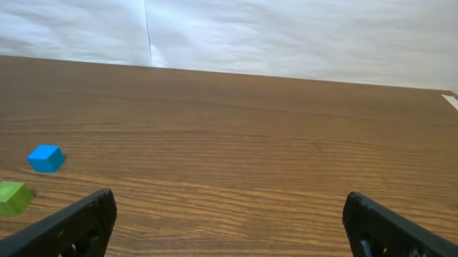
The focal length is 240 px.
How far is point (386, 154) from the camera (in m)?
0.38
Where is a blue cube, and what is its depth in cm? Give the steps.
Position in the image: (46, 157)
Edges: (36, 169), (58, 147)
Size in pixels = sqrt((58 - 36)^2 + (169 - 147)^2) = 31 px
Actual size ≈ 4.0 cm
Distance from the camera = focal length * actual size / size in pixels = 240 * 4.0 / 31 = 31.0 cm
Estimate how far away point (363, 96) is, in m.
0.55
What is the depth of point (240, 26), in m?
0.55
